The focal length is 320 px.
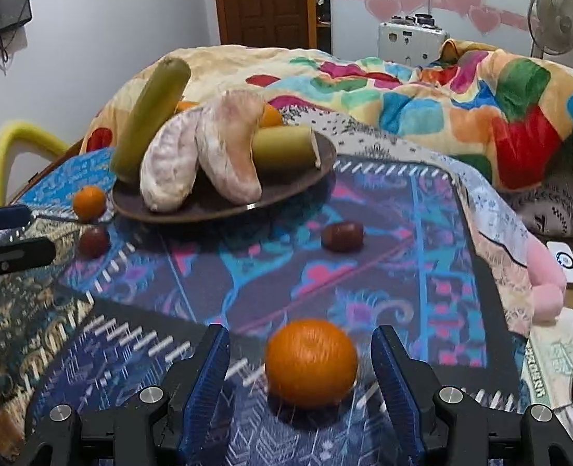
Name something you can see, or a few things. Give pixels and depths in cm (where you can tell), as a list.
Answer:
- plate (297, 186)
- red fruit (343, 236): 19.2 cm

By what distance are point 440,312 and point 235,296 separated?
0.110 meters

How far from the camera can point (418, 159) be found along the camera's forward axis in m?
0.283

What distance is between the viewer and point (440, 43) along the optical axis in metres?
1.310

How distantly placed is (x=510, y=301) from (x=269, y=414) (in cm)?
35.3

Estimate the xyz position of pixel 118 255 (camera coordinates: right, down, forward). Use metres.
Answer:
(-0.120, 0.015, 0.208)

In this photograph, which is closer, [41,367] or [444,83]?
[41,367]

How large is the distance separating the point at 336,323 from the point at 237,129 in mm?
157

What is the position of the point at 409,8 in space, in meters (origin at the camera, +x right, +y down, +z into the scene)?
(0.731, -1.405, 1.524)

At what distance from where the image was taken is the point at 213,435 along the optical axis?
10.9 cm

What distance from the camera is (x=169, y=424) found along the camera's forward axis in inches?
2.51

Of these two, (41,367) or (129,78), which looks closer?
(41,367)

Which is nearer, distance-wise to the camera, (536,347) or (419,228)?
(419,228)

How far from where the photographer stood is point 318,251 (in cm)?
19.6

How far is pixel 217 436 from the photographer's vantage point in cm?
10.9

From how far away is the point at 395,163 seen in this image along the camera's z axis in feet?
0.912

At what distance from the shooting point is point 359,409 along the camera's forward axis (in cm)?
11.6

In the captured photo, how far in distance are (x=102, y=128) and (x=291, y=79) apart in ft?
1.576
